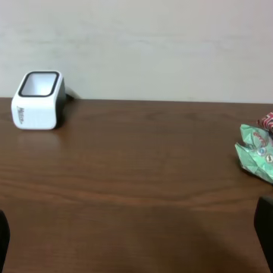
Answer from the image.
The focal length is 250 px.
[request] What's the z-distance of the green packet at column 260, row 154 from the camera? Report lengths in m. Just the number.
[reply] 0.361
[request] What's the camera depth reading for point column 151, row 247? Report lengths in m. Just the number.
[reply] 0.272
[request] If you measured straight from the green packet at column 260, row 154 to point column 237, row 171 with a ruler, what would you get? Report lengths in m. Just the number.
[reply] 0.046
[request] Quick one: depth of point column 111, row 105? Report lengths in m. Just the number.
[reply] 0.596
[request] Which is further into the scene, point column 249, row 249 or point column 67, row 118?
[reply] point column 67, row 118
[request] Find the real distance, not the image one, between point column 249, row 249 and point column 189, row 131. Report lengths in m. Just the number.
[reply] 0.259
[request] Which sits closer to the camera, point column 189, row 131 or point column 237, row 171, in this frame?
[reply] point column 237, row 171
